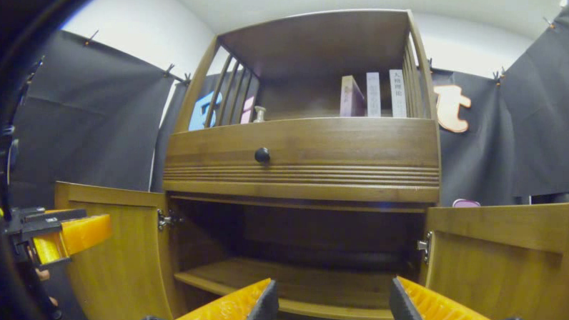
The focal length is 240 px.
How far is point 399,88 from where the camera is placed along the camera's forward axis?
55.2 centimetres

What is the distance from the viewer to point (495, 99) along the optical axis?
71.9 cm

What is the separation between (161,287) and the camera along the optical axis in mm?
381

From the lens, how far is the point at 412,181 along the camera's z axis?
27.2cm

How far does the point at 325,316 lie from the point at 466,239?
271 mm

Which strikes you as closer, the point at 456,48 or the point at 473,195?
the point at 473,195

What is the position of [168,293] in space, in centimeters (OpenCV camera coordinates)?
(-28.6, 31.5, 38.5)

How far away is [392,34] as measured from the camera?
0.496 meters

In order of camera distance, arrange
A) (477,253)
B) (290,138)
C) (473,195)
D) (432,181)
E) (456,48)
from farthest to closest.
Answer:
(456,48) > (473,195) > (290,138) > (432,181) > (477,253)

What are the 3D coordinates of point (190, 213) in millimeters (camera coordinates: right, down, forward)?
(-232, 134, 509)

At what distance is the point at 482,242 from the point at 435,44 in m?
1.401

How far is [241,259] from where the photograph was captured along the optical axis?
590mm

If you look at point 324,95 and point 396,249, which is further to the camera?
point 324,95

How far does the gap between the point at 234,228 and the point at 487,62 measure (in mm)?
1567

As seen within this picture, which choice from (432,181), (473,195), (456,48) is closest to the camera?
(432,181)

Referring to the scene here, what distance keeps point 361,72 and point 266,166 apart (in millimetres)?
568

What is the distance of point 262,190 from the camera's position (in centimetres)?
35.1

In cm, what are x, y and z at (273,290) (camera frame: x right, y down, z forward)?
(-1.1, 9.2, 12.4)

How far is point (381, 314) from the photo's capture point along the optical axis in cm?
26.1

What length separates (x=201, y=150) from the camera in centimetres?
43.2

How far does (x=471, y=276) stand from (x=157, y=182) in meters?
1.295

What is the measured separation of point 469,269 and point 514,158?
0.914 meters
